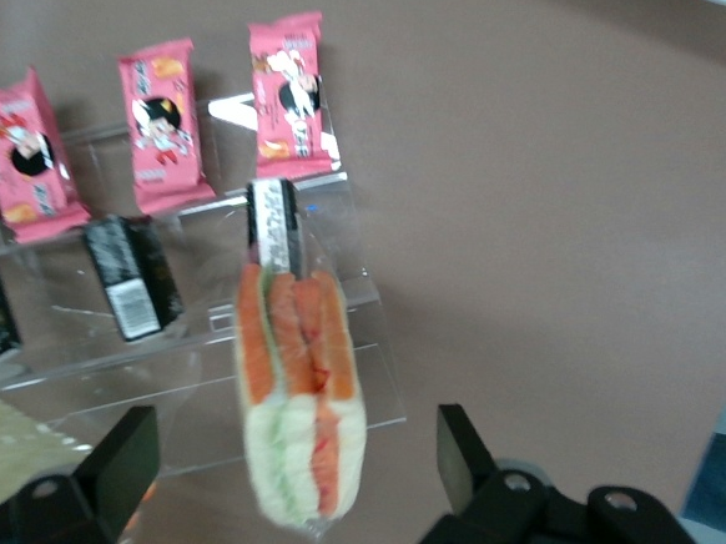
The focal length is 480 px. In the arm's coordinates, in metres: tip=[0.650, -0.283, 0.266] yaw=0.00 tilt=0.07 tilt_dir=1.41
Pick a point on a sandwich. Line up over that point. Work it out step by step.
Sandwich: at (297, 381)
Spot straight below the gripper: (305, 384)
Gap right in the picture ≈ -0.003 m
Gap up in the picture ≈ 0.000 m
Picture right, in the arm's axes = (cos(yaw), sin(yaw)) = (cos(0.00), sin(0.00)) = (1.000, 0.000)
Picture up, in the arm's axes = (-sin(yaw), cos(yaw)) = (0.000, 1.000)
Move = gap right * picture right + gap up * picture up = -0.003 * (1.000, 0.000) + 0.000 * (0.000, 1.000) = (-0.003, 0.000) m
New position = tip + move = (0.650, -0.283) + (-0.003, 0.000) = (0.647, -0.283) m
Length of the move = sqrt((-0.003)^2 + 0.000^2) = 0.003 m
Lined up before the move (within 0.02 m)? 0.003 < 0.02, so yes
